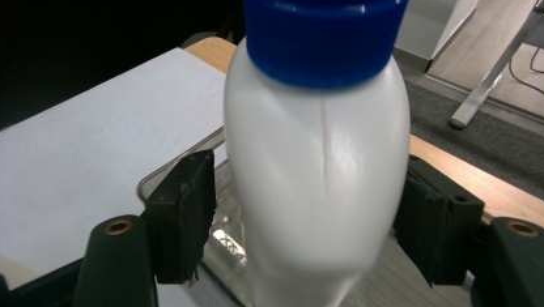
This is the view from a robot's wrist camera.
> Range to the spot at <130, 109>?
[A] 0.8 feet [B] 1.2 feet
B
> Find the distance between the spot at <489, 42> and the camera.
[A] 8.2 feet [B] 5.4 feet
B
> Please verify whether the lens is less than 2 feet from the spot at <119, 102>.
[A] No [B] Yes
B
